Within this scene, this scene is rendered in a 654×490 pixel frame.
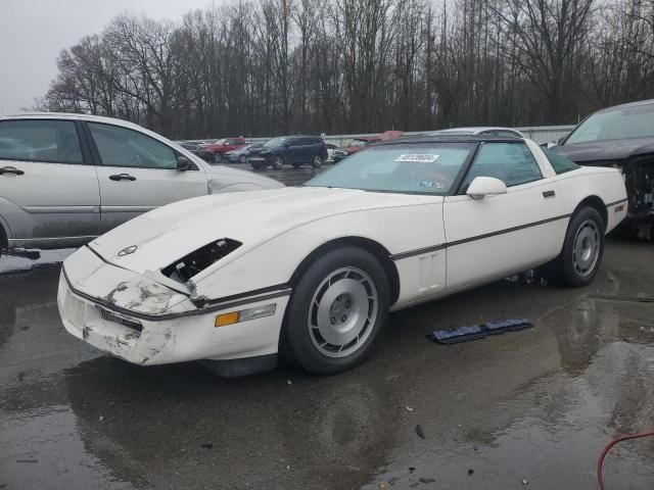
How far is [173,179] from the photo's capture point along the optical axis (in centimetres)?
570

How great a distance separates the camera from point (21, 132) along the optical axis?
5039 mm

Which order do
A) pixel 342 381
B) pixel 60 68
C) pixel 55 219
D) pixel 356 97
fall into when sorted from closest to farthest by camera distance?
pixel 342 381 < pixel 55 219 < pixel 356 97 < pixel 60 68

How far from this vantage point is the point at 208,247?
2.89m

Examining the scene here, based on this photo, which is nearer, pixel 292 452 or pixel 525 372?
pixel 292 452

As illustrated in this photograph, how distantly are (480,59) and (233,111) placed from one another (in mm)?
28636

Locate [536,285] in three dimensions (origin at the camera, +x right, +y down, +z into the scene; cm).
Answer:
(185, 35, 488)

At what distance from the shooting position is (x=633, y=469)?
7.27 feet

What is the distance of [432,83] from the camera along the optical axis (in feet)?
144

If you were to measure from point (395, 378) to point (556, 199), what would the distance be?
2204mm

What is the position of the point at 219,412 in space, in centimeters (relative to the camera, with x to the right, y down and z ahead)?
(-53, 82, 271)

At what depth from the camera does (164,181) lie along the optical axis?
564 cm

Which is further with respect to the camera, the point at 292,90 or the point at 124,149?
the point at 292,90

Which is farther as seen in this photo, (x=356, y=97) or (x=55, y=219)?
(x=356, y=97)

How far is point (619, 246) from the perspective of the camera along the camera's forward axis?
6.42 m

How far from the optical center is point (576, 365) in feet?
10.6

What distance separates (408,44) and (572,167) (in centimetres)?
4545

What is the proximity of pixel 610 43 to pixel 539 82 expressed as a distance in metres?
5.24

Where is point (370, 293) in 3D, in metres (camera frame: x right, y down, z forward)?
(0.25, 0.28, 3.21)

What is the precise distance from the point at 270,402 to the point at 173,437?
52 cm

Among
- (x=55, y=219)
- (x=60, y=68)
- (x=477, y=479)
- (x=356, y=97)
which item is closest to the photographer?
(x=477, y=479)

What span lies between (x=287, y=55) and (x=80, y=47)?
80.9ft

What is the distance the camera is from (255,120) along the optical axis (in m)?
59.7
